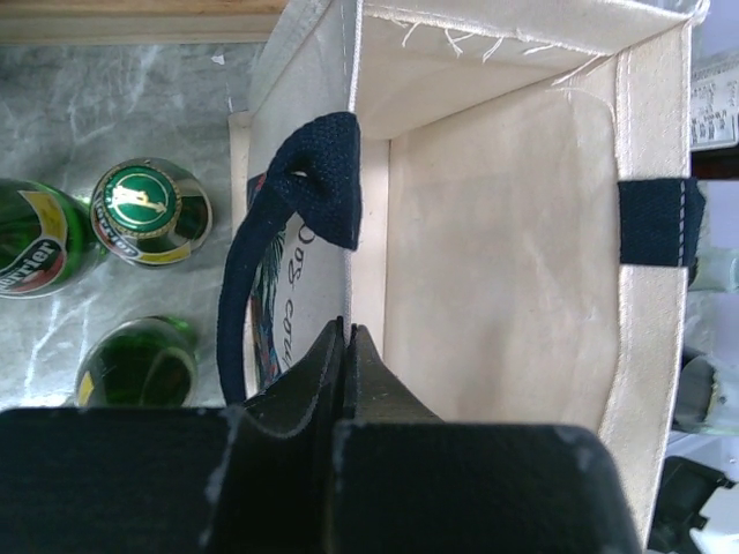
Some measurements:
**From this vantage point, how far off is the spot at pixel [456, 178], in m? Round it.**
I'd estimate 0.31 metres.

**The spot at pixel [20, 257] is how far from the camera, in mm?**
196 millimetres from the camera.

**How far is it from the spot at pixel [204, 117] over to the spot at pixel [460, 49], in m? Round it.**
The distance is about 0.23 metres.

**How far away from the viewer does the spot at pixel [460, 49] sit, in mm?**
188 millimetres, roughly.

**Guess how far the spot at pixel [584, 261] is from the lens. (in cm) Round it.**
About 23 centimetres.

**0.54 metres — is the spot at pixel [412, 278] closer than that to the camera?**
Yep.

